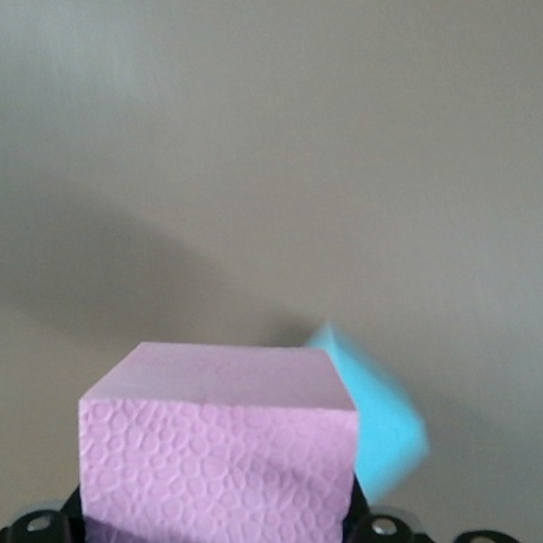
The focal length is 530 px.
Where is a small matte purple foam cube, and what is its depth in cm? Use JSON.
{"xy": [217, 449], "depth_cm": 11.7}
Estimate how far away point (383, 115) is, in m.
0.29
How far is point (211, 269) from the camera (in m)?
0.31
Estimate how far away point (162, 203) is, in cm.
30.5
